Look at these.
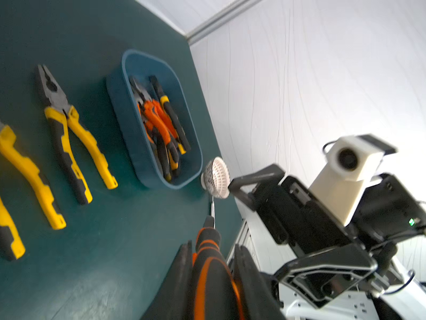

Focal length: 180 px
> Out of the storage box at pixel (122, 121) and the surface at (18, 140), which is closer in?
surface at (18, 140)
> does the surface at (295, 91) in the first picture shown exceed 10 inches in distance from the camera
yep
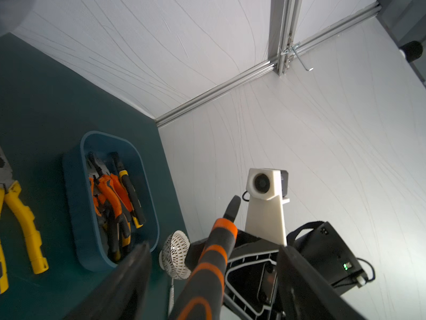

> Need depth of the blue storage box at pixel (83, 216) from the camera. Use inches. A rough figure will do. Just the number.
12
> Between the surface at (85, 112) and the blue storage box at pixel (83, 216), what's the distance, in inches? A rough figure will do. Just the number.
10
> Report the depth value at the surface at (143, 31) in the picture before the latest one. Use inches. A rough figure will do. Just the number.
18
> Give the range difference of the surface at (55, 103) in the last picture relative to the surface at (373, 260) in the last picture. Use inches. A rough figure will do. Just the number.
-8
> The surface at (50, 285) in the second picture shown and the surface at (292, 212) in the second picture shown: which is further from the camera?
surface at (292, 212) in the second picture shown
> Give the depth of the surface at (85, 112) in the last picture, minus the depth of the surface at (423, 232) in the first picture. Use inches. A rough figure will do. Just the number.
10
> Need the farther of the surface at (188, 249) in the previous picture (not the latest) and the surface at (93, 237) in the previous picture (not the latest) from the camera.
surface at (93, 237) in the previous picture (not the latest)
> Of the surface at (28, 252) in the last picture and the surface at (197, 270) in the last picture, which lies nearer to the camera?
surface at (197, 270) in the last picture
